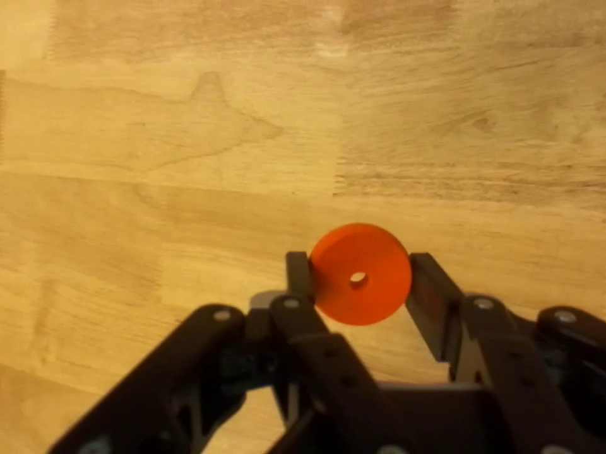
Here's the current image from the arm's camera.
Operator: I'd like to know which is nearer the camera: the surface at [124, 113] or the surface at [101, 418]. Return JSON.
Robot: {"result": "surface at [101, 418]"}
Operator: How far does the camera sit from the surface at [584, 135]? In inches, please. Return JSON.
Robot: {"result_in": 8.5}
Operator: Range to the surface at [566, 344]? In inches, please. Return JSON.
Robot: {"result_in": 4.6}
